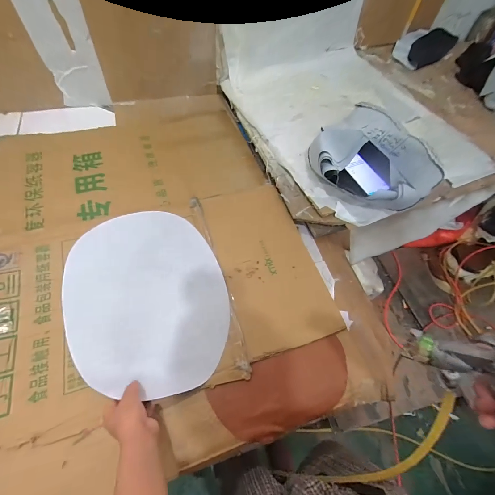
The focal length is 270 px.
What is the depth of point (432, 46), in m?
1.078
